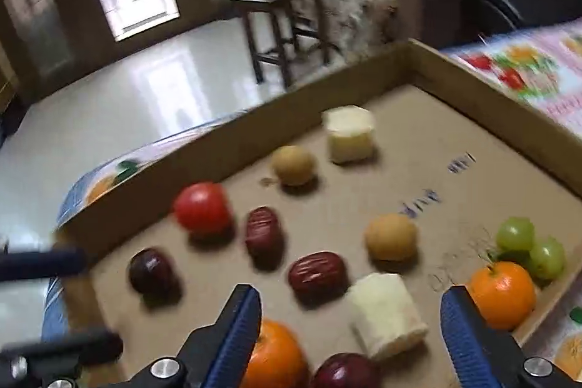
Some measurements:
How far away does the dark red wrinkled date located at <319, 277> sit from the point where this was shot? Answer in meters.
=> Approximately 0.185 meters.
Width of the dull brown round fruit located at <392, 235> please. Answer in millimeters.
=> Approximately 27 millimeters.
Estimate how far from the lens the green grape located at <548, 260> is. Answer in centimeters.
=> Approximately 18.2 centimeters.
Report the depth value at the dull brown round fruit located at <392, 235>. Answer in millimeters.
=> Approximately 193 millimeters.
